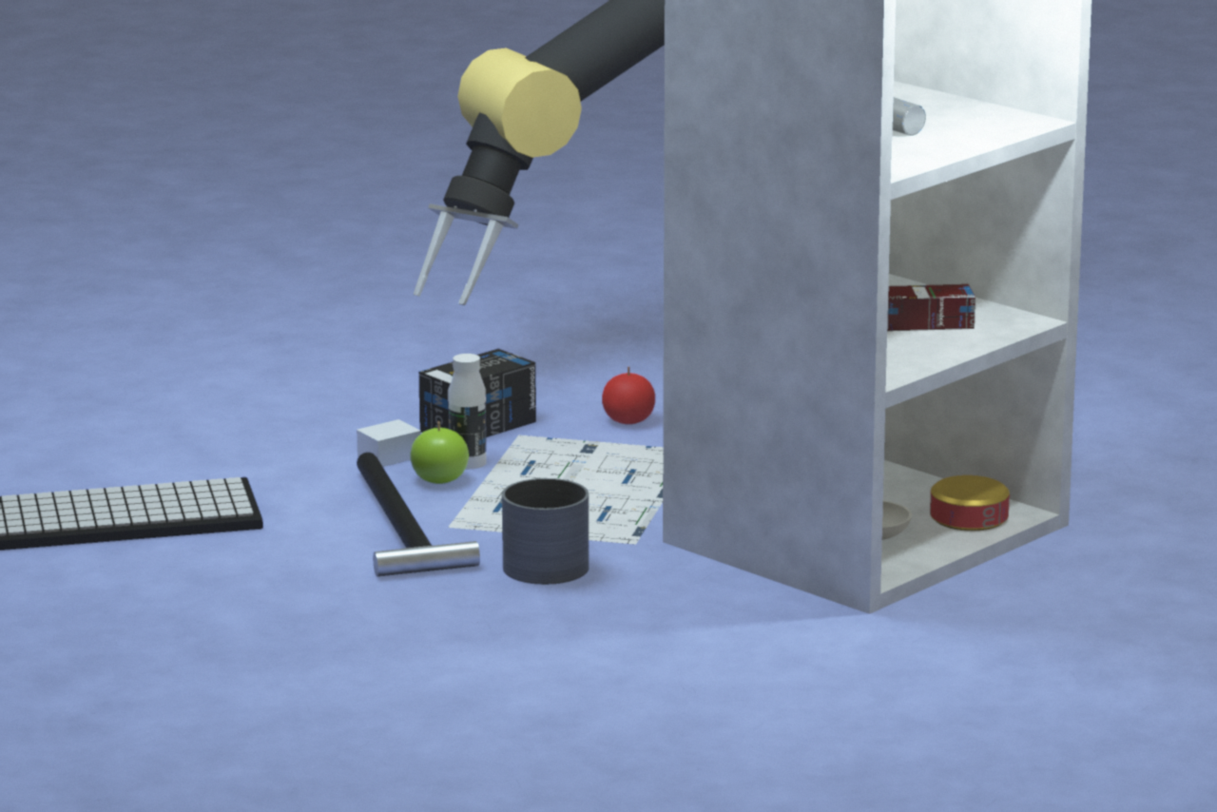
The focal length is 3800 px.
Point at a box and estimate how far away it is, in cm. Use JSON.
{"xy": [500, 386], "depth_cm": 438.6}
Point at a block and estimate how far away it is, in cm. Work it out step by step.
Location: (387, 441)
Endpoints: (357, 451), (416, 436)
Apparent span = sqrt((416 - 357)^2 + (451 - 436)^2) = 61 px
Physical span: about 6.9 cm
Depth = focal length * physical span / apparent span = 3800 * 6.9 / 61 = 429.8 cm
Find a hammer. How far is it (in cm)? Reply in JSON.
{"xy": [410, 531], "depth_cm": 405.2}
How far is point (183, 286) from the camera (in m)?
4.923
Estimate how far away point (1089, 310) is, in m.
4.827
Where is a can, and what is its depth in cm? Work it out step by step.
Location: (969, 503)
Endpoints: (930, 503), (1009, 503)
Apparent span = 1009 - 930 = 79 px
Physical span: about 8.4 cm
Depth = focal length * physical span / apparent span = 3800 * 8.4 / 79 = 404.1 cm
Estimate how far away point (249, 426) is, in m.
4.429
